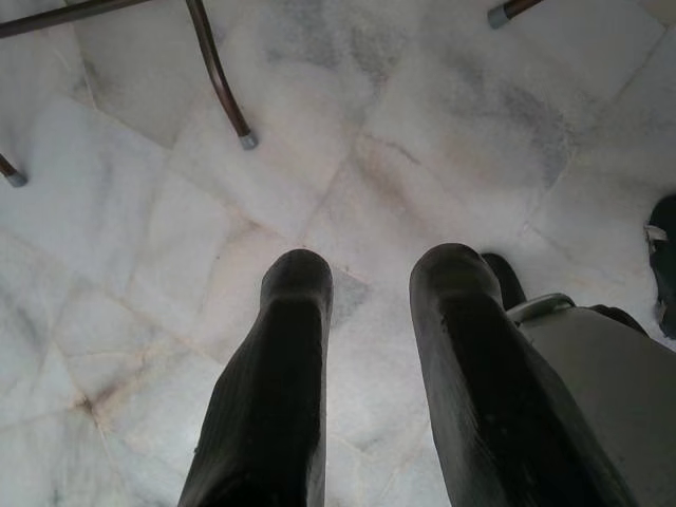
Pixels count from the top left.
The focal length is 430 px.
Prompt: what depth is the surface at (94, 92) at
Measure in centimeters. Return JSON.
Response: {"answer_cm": 70.3}

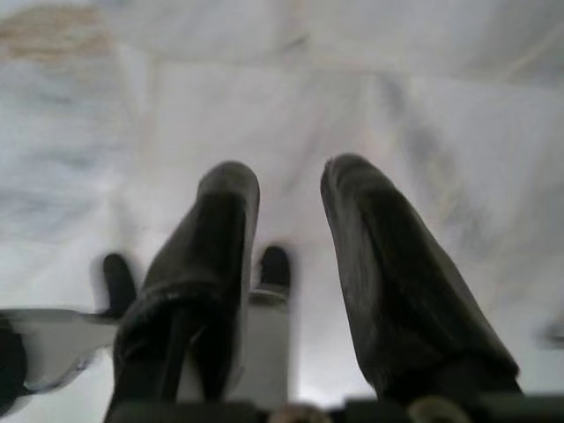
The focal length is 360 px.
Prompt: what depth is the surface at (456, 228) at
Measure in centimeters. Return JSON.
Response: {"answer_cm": 60.2}

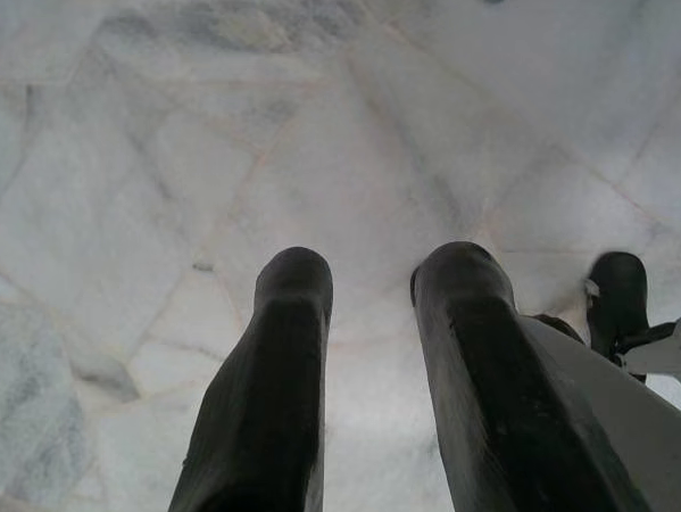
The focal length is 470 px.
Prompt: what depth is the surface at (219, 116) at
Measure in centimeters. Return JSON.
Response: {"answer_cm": 63.2}

